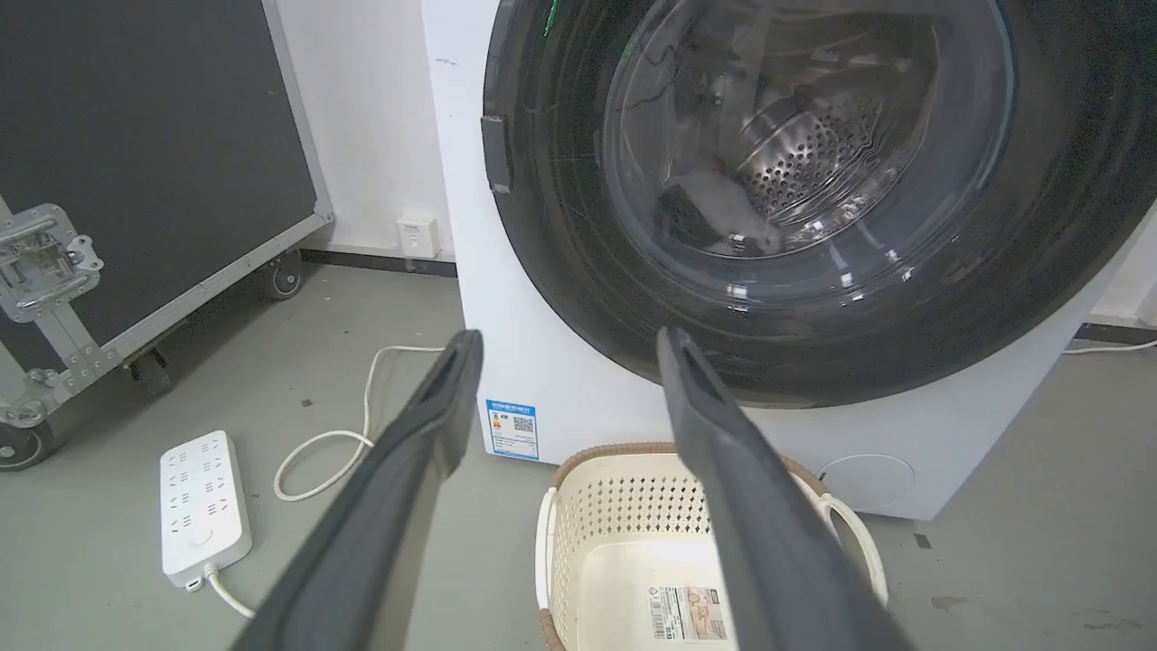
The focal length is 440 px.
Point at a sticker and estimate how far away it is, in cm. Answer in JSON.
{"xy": [512, 417], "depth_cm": 59.5}
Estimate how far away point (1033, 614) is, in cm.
48.2
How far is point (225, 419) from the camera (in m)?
0.758
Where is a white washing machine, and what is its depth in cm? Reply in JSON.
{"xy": [829, 182], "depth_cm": 39.8}
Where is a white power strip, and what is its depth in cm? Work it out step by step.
Pixel: (206, 539)
Endpoints: (161, 518), (244, 503)
Size in the image = √((244 − 161)² + (518 − 503)²) = 84 px
Real size ≈ 11.1 cm
Distance = focal length × real size ÷ size in the image = 440 × 11.1 ÷ 84 = 58.1 cm
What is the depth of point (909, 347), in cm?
37.9
